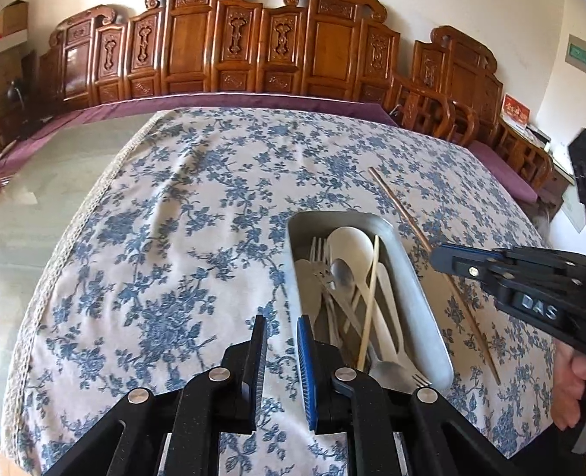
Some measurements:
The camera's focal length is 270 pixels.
Q: Quick one: how much further out is point 141,66 than point 394,268?
A: 71.9 cm.
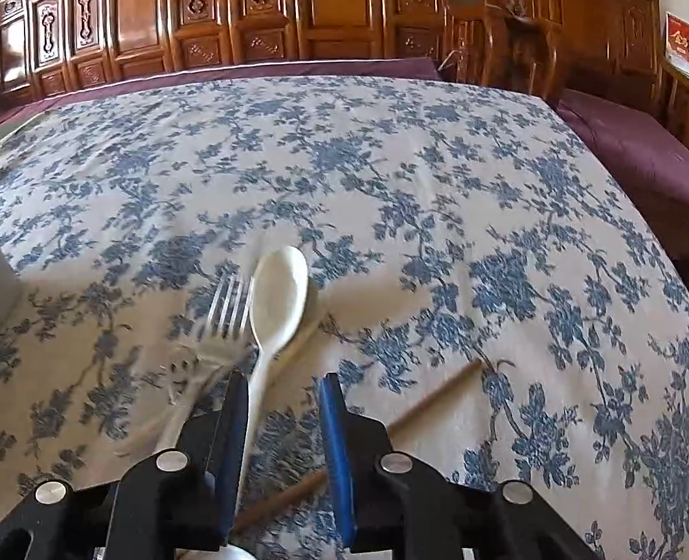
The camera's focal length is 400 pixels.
Q: Quick one: how much further out is point 122,190 than point 222,268?
A: 7.9 cm.
